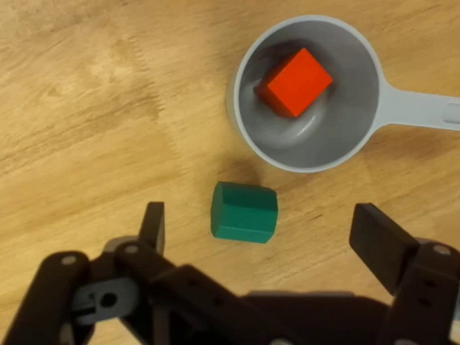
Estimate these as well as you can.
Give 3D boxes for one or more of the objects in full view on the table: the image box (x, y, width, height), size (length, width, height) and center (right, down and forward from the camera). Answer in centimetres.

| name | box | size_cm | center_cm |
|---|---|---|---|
| green hexagonal block | [211, 182, 67, 61] | [4.0, 3.6, 3.8] | [0.7, 2.5, 24.7] |

